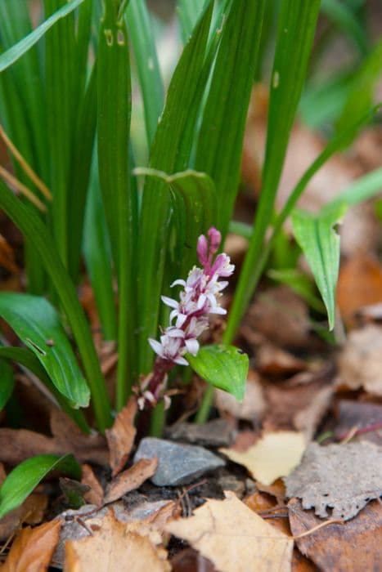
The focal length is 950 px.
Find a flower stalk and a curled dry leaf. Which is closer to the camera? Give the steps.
Flower stalk: pixel (187, 316), depth ≈ 39.7 cm
Curled dry leaf: pixel (271, 455), depth ≈ 47.3 cm
Comparison: 39.7 < 47.3
Closer to the camera: flower stalk
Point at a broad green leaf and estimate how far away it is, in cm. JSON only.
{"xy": [119, 185], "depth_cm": 41.9}
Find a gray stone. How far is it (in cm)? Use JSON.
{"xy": [177, 461], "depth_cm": 43.9}
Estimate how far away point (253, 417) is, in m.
0.533
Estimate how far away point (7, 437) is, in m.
0.446
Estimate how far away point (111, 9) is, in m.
0.387
